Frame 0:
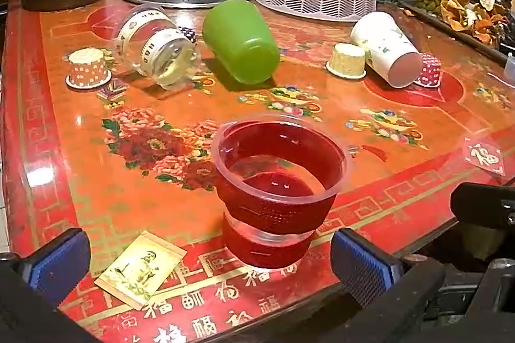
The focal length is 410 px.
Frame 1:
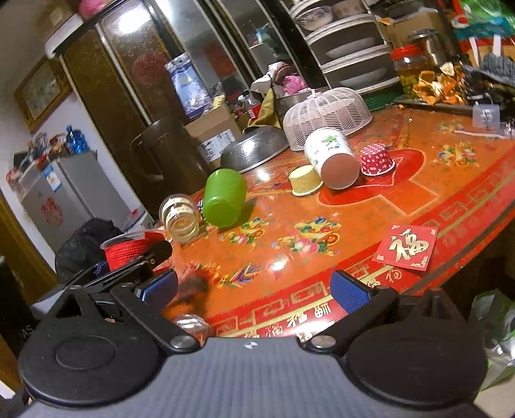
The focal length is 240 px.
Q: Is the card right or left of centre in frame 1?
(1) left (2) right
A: 2
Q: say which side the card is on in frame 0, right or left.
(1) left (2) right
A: 1
